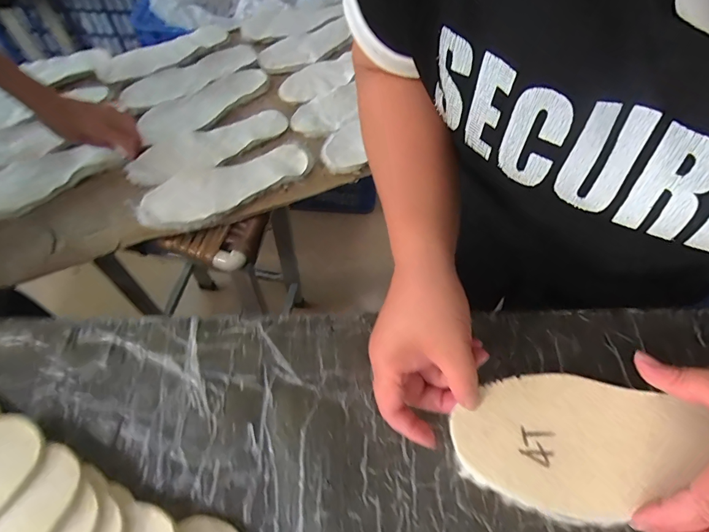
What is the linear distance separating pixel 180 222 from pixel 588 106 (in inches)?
21.08

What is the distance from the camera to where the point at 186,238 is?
0.620 m

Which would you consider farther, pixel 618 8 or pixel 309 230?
pixel 309 230

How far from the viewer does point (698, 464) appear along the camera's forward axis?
0.263m

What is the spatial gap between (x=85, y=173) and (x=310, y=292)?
664mm

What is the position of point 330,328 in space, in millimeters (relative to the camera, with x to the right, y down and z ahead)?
(-20, 54, 353)

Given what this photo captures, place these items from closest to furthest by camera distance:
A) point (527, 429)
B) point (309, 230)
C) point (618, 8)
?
point (618, 8), point (527, 429), point (309, 230)

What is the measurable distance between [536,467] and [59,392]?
0.353 m

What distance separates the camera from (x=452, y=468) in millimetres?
307

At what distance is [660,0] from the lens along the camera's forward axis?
0.180 m

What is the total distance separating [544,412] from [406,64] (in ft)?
0.896

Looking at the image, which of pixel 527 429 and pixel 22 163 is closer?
pixel 527 429

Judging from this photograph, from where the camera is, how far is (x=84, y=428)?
1.013ft

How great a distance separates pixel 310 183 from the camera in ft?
2.188

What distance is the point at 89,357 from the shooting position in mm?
335

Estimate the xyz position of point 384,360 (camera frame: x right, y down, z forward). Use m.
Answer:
(0.021, 0.066, 0.286)

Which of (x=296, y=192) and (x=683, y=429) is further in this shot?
(x=296, y=192)

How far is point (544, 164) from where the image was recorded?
257mm

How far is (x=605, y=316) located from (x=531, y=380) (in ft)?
0.370

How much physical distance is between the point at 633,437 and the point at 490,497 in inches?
4.15

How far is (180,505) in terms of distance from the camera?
286 millimetres

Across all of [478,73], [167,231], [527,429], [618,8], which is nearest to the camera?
[618,8]

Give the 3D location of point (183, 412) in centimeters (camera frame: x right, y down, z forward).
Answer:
(-13.1, 11.2, 31.6)
